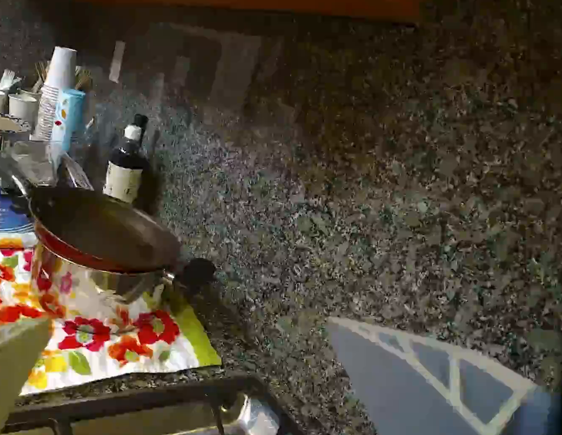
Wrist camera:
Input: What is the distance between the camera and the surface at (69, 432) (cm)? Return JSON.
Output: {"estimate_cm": 31.7}
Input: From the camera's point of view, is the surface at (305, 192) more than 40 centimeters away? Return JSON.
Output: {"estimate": true}
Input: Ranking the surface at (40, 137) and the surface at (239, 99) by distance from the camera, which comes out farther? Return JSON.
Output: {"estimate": "surface at (40, 137)"}
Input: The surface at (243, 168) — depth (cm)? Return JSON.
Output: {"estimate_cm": 63.8}
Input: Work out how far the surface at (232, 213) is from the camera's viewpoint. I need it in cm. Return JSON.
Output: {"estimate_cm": 65.1}
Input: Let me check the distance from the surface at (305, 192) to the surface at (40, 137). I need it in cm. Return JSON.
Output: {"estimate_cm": 79.6}
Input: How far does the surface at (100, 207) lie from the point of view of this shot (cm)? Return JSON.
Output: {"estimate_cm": 57.3}
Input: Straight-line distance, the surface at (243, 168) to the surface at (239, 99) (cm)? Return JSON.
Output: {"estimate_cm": 11.3}
